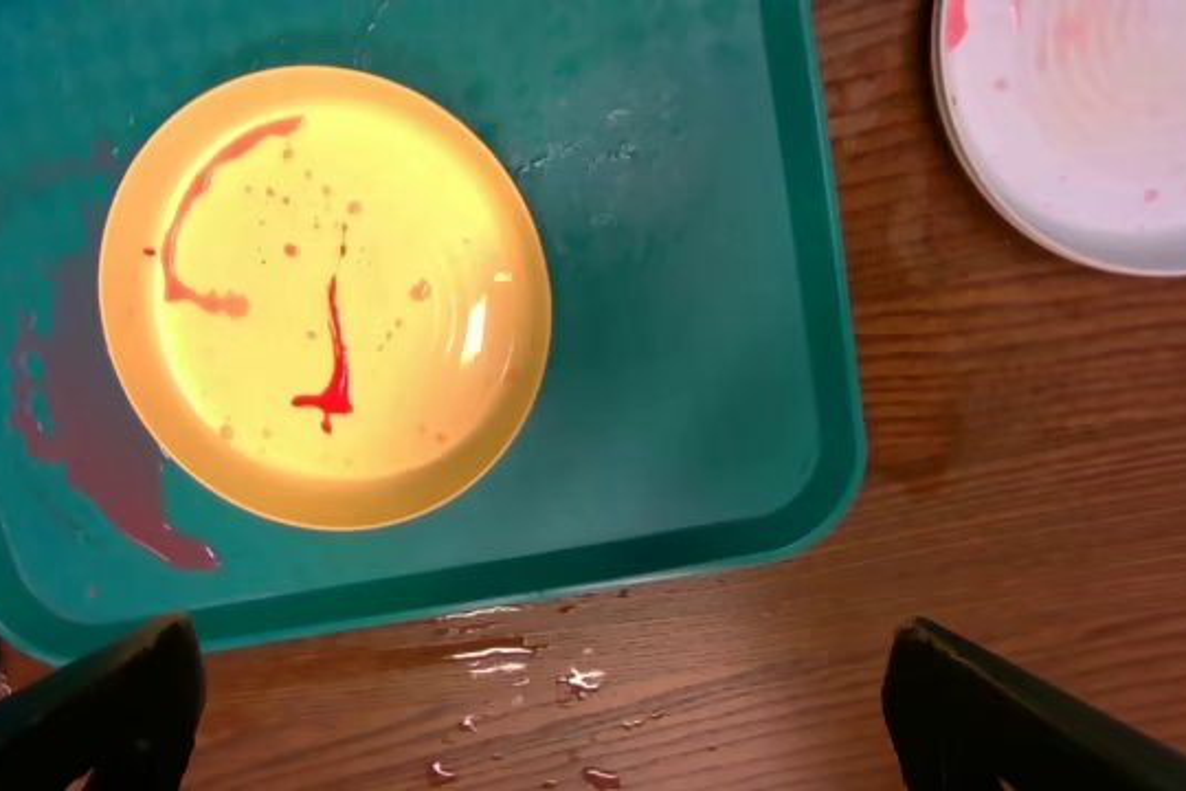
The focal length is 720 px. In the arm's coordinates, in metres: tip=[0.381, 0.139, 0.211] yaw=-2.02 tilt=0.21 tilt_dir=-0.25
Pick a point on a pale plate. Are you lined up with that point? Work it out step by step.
Pale plate: at (1119, 121)
Going straight down, the gripper lands at: (565, 366)
Error right in the picture ~ 0.207 m
Error up in the picture ~ 0.098 m
Picture right, in the arm's axes = (cos(yaw), sin(yaw)) = (cos(-2.02), sin(-2.02)) = (-0.434, -0.901)
Picture up, in the arm's axes = (-sin(yaw), cos(yaw)) = (0.901, -0.434)
Move = error right * picture right + error up * picture up = 0.207 * (-0.434, -0.901) + 0.098 * (0.901, -0.434) = (-0.002, -0.229) m
New position = tip + move = (0.381, 0.139) + (-0.002, -0.229) = (0.379, -0.090) m
Distance to move = sqrt((-0.002)**2 + (-0.229)**2) = 0.229 m
Lined up (within 0.02 m)? 0.229 >= 0.02, so no
